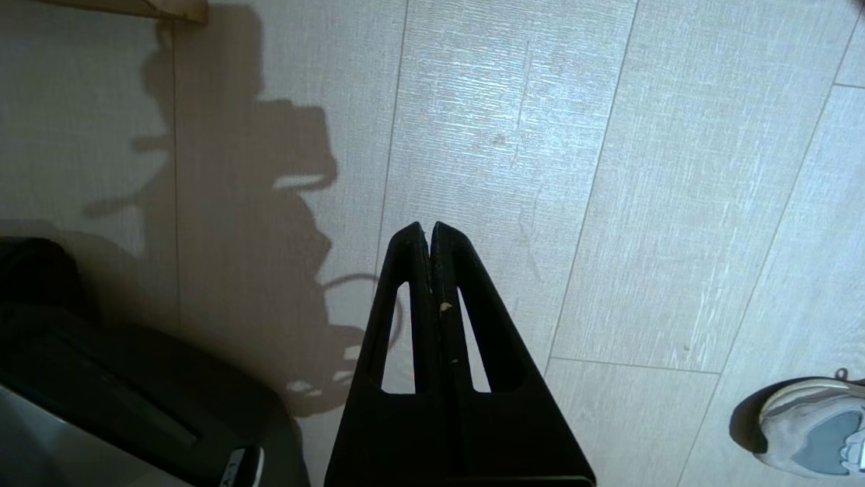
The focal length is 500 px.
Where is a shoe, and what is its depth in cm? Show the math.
Position in the image: (821, 412)
Edge pixels: (817, 477), (826, 378)
Size in the image = sqrt((826 - 817)**2 + (477 - 378)**2) = 99 px
Physical size ~ 11.5 cm
Depth = focal length * physical size / size in the image = 500 * 11.5 / 99 = 58.1 cm
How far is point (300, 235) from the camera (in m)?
0.495
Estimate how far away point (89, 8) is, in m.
0.408
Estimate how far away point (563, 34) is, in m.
0.438
